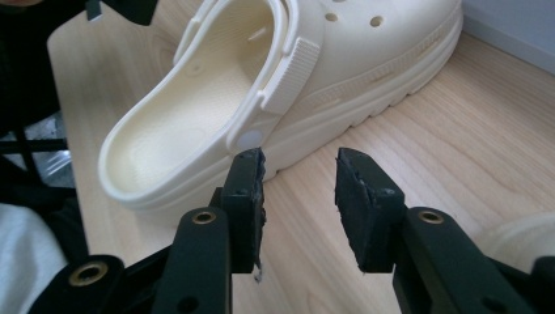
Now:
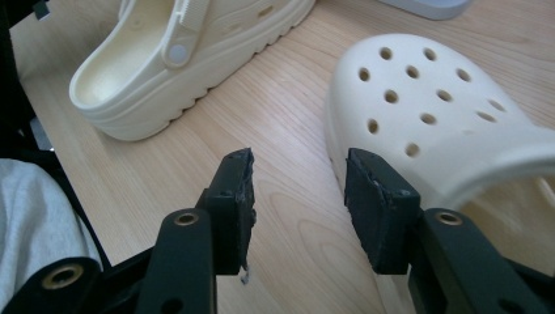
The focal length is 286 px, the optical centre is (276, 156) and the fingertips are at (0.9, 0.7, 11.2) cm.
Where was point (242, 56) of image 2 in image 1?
[332, 132]
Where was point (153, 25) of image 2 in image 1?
[217, 72]
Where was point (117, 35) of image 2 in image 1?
[167, 86]
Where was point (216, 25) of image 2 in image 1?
[309, 100]
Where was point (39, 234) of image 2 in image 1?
out of view
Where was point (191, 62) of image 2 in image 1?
[264, 145]
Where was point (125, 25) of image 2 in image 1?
[179, 73]
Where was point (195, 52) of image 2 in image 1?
[272, 133]
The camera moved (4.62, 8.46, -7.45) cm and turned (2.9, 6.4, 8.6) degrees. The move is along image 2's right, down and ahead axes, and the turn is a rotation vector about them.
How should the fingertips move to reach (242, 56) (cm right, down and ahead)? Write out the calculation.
In image 1: (332, 132)
Lens distortion: small
Without the rotation = (332, 132) rotated by (-2.9, -6.4, -8.6) degrees = (296, 141)
Parallax in y = 141 - 56 = 85 px
Pixels from centre = 141 - 156 = -15 px
Depth = (focal length × move down - pixels from centre × move ahead) / parallax = (286 × 8.46 - (-15) × (-7.45)) / 85 = (2419.56 - 111.75) / 85 = 2307.81 / 85 = 27.2 cm
Right of the camera = (x - centre x) × depth / focal length = (242 - 276) × 27.2 / 286 = -3.2 cm
Down from the camera = (y - centre y) × depth / focal length = (56 - 156) × 27.2 / 286 = -9.5 cm
Offset = (right, down, depth) - fingertips = (-3.2, -9.5, 27.2) - (0.9, 0.7, 11.2) = (-4.1, -10.2, 16.0) cm
Between the fingers? no
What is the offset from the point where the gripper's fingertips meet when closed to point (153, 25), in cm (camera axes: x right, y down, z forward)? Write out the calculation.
In image 1: (217, 72)
Lens distortion: small
Without the rotation = (217, 72) rotated by (-2.9, -6.4, -8.6) degrees = (173, 97)
Parallax in y = 97 - 25 = 72 px
Pixels from centre = 97 - 156 = -59 px
Depth = (focal length × move down - pixels from centre × move ahead) / parallax = (286 × 8.46 - (-59) × (-7.45)) / 72 = (2419.56 - 439.55) / 72 = 1980.01 / 72 = 27.5 cm
Right of the camera ≈ -12.0 cm
Down from the camera ≈ -12.8 cm
Offset = (right, down, depth) - fingertips = (-12.0, -12.8, 27.5) - (0.9, 0.7, 11.2) = (-12.9, -13.5, 16.3) cm
Between the fingers? no
